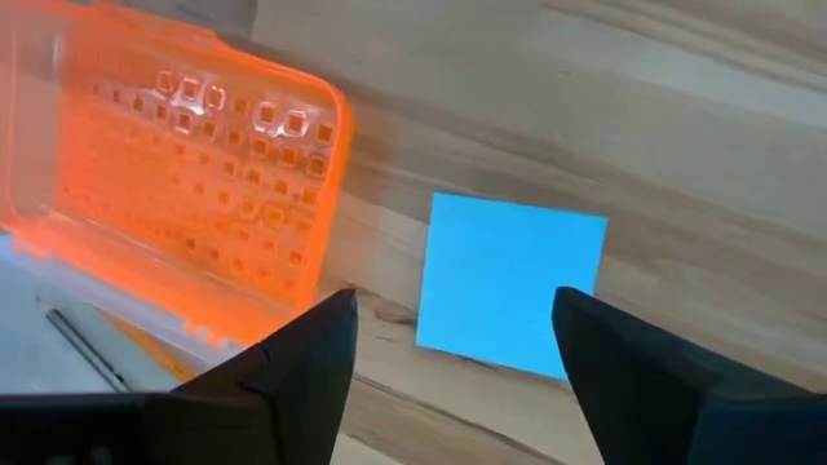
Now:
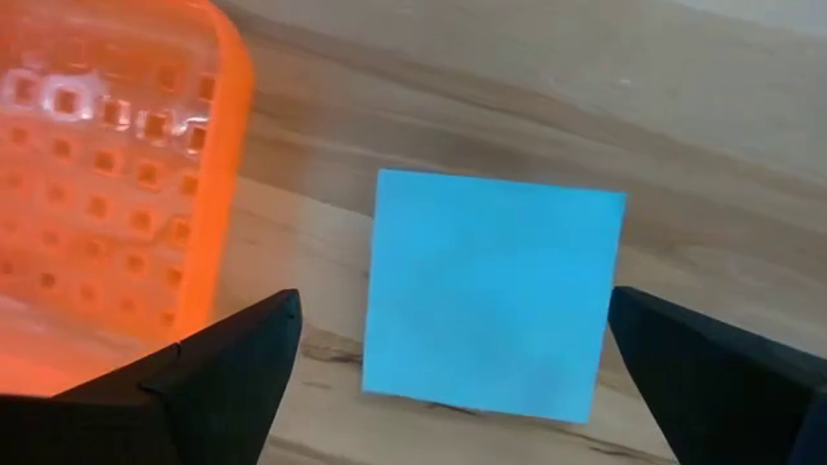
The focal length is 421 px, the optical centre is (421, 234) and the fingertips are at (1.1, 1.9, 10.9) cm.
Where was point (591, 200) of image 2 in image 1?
[575, 224]
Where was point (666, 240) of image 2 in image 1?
[639, 254]
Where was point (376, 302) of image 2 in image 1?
[429, 285]
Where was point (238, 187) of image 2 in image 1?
[341, 200]
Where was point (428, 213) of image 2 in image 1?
[464, 226]
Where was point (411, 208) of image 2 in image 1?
[453, 222]
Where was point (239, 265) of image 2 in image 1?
[336, 251]
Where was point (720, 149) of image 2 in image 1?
[683, 190]
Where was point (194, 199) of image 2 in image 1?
[313, 207]
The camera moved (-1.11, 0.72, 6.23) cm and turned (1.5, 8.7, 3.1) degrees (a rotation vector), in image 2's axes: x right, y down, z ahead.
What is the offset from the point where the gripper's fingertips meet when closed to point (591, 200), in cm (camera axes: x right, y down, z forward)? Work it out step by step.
In image 1: (575, 224)
Lens distortion: small
Without the rotation = (575, 224) rotated by (-1.5, -8.7, -3.1) degrees = (505, 229)
Parallax in x = 505 - 591 = -86 px
Pixels from centre = 505 - 421 = 84 px
Depth = (focal length * move right - pixels from centre * move ahead) / parallax = (421 * (-1.11) - 84 * 6.23) / (-86) = (-467.31 - 523.32) / (-86) = -990.63 / (-86) = 11.5 cm
Right of the camera = (x - centre x) * depth / focal length = (591 - 421) * 11.5 / 421 = 4.6 cm
Down from the camera = (y - centre y) * depth / focal length = (200 - 234) * 11.5 / 421 = -0.9 cm
Offset = (right, down, depth) - fingertips = (4.6, -0.9, 11.5) - (1.1, 1.9, 10.9) = (3.5, -2.8, 0.6) cm
If I closed now, would that point be between the fingertips? no
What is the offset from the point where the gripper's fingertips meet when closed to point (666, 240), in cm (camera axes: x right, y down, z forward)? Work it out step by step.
In image 1: (639, 254)
Lens distortion: small
Without the rotation = (639, 254) rotated by (-1.5, -8.7, -3.1) degrees = (565, 254)
Parallax in x = 565 - 666 = -101 px
Pixels from centre = 565 - 421 = 144 px
Depth = (focal length * move right - pixels from centre * move ahead) / parallax = (421 * (-1.11) - 144 * 6.23) / (-101) = (-467.31 - 897.12) / (-101) = -1364.43 / (-101) = 13.5 cm
Right of the camera = (x - centre x) * depth / focal length = (666 - 421) * 13.5 / 421 = 7.9 cm
Down from the camera = (y - centre y) * depth / focal length = (240 - 234) * 13.5 / 421 = 0.2 cm
Offset = (right, down, depth) - fingertips = (7.9, 0.2, 13.5) - (1.1, 1.9, 10.9) = (6.8, -1.7, 2.6) cm
If I closed now, would that point be between the fingertips? no
